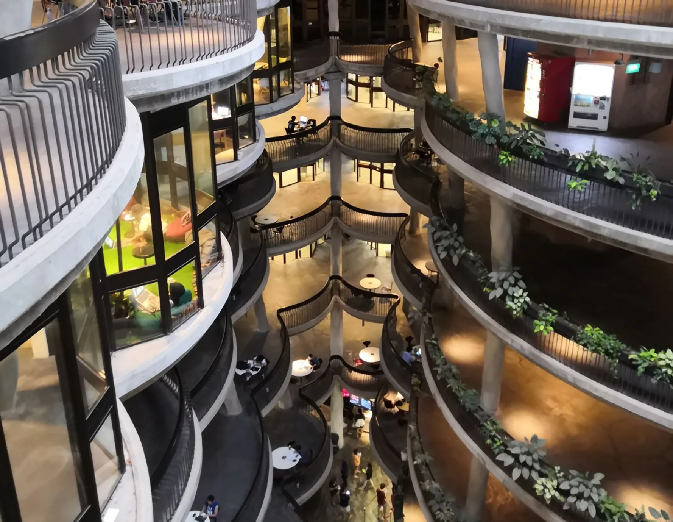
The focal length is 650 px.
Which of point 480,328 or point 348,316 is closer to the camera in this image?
point 480,328

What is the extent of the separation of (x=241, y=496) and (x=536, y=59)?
45.7 ft

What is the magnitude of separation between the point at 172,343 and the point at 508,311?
22.1 feet

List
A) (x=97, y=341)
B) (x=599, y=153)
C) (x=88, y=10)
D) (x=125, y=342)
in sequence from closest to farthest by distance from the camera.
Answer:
(x=88, y=10), (x=97, y=341), (x=125, y=342), (x=599, y=153)

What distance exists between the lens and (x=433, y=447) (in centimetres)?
1814

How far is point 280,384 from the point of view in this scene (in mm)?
22984

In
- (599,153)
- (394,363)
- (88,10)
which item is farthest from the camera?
(394,363)

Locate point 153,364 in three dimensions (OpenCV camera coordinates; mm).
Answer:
(-3025, 1705, 10805)

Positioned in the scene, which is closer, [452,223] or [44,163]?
[44,163]

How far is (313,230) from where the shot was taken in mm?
27516

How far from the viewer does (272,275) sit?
31391 millimetres

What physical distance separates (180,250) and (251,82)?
9.45m

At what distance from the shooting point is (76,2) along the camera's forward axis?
916cm

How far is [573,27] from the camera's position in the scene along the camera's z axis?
419 inches

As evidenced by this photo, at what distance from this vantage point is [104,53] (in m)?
6.33

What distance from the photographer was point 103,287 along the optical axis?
32.3ft

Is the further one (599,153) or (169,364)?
(599,153)

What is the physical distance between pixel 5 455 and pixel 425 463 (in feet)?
41.4

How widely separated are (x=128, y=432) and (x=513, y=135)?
8.65 m

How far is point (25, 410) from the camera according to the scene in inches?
248

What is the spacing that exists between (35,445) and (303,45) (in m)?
25.7

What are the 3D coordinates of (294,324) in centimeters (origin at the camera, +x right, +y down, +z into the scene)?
(-175, 265, 2736)

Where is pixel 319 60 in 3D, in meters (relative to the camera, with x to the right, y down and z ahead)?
(-0.71, -8.28, 27.06)
